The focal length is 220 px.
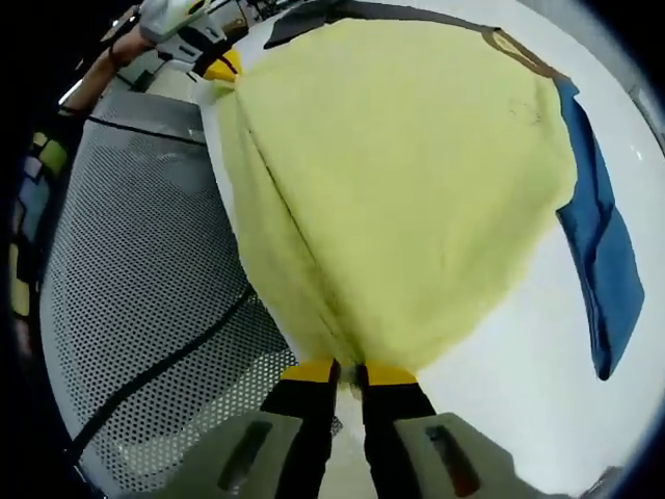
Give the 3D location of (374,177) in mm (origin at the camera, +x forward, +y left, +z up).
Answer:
(123, -17, 49)

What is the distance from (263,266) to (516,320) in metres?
0.16

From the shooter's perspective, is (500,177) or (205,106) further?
(205,106)

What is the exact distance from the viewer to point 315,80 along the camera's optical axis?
0.14m

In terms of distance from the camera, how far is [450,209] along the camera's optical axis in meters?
0.11

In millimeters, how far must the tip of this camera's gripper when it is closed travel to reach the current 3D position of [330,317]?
32

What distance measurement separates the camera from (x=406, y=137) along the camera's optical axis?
121 mm

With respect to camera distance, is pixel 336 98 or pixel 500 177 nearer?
pixel 500 177

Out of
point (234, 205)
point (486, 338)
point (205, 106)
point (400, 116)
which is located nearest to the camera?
point (486, 338)

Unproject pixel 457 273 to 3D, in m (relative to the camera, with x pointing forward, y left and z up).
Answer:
(0.109, -0.061, -0.008)

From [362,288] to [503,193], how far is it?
10.6cm

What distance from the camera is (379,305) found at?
11.4cm

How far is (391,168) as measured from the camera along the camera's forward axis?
0.12m

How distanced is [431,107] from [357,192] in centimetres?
8.8

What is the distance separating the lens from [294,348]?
0.401 ft

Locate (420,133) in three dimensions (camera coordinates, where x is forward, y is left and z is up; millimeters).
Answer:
(120, -49, 82)

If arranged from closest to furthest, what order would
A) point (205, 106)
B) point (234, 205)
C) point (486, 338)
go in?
1. point (486, 338)
2. point (234, 205)
3. point (205, 106)

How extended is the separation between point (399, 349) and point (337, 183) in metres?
0.10

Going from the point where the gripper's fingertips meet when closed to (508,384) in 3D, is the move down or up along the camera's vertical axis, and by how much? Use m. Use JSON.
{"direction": "down", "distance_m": 0.025}

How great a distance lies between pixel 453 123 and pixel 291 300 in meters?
0.16

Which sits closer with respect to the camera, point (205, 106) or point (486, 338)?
point (486, 338)

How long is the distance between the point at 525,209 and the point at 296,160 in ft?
0.50

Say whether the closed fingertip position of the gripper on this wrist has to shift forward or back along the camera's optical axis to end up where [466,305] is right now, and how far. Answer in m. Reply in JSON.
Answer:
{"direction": "back", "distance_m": 0.023}

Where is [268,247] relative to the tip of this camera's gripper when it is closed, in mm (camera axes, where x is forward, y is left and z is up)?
(2, 59, 63)

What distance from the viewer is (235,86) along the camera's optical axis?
178 millimetres

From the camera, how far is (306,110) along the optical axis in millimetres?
137

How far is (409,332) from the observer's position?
0.357 feet
